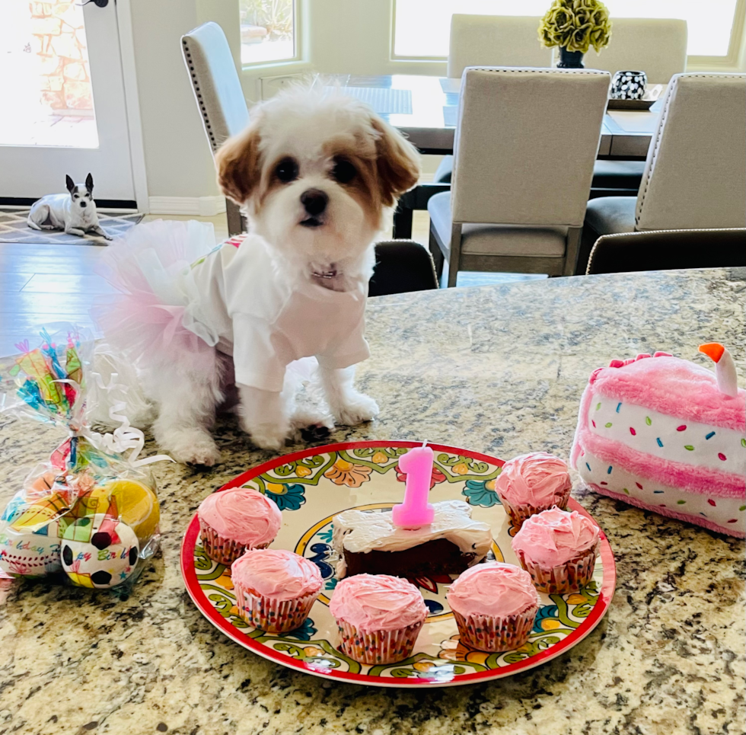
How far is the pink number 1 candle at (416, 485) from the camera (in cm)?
69.0
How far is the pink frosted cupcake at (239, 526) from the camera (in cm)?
69.8
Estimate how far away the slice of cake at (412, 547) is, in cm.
69.5
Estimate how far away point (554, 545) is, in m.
0.668
